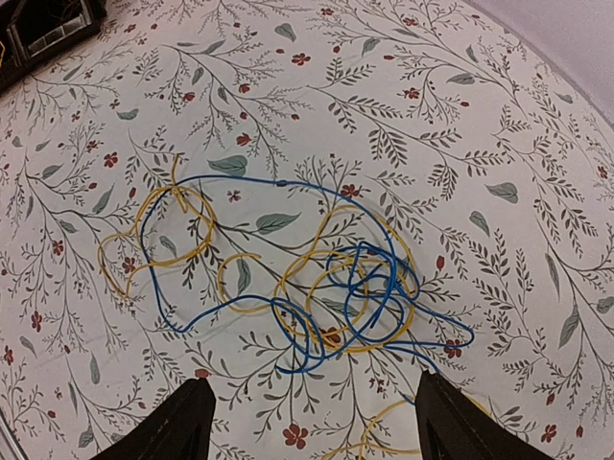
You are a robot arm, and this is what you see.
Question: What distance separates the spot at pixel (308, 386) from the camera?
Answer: Maybe 20.5 cm.

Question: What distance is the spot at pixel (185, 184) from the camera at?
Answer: Its depth is about 24.9 cm.

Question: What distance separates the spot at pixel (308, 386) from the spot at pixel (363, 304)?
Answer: About 6.8 cm.

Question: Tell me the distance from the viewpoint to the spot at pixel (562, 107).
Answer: 25.9 cm or so.

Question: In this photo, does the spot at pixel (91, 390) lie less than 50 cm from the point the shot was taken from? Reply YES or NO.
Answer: YES

